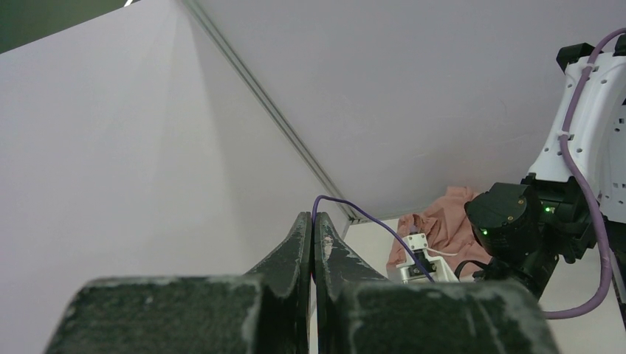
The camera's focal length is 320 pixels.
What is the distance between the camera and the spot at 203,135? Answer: approximately 0.849 metres
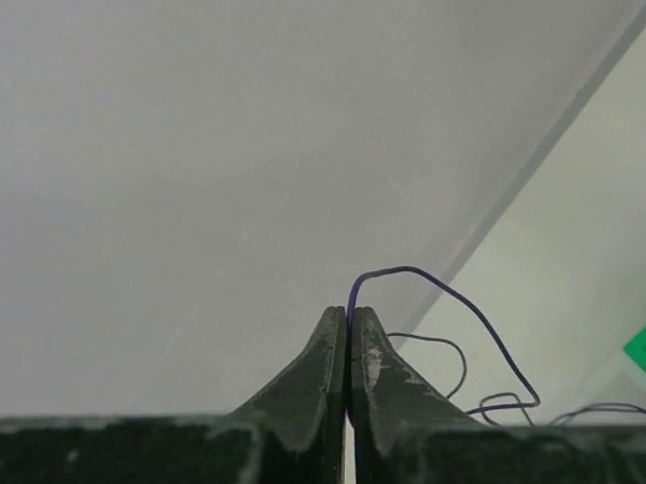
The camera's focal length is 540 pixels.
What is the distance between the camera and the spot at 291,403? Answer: approximately 0.082 metres
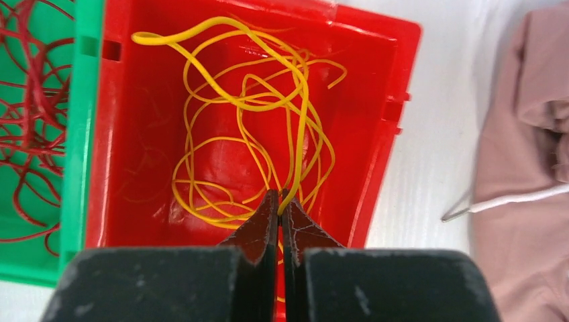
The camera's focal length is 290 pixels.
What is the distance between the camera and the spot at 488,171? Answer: approximately 0.192 metres
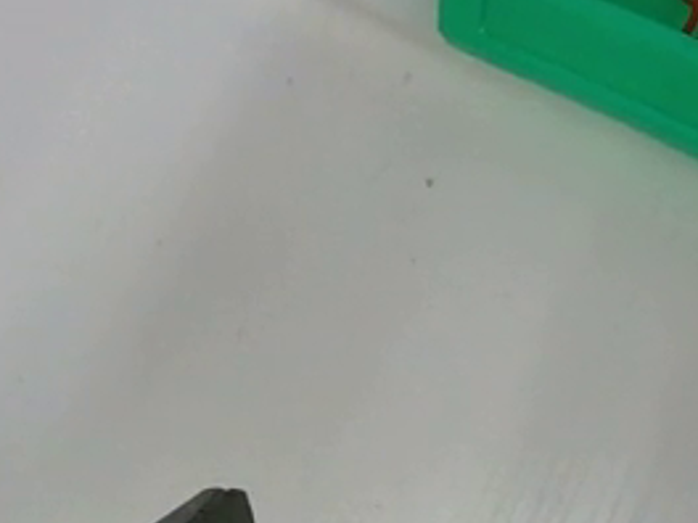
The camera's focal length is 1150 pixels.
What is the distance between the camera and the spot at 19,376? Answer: approximately 0.396 metres
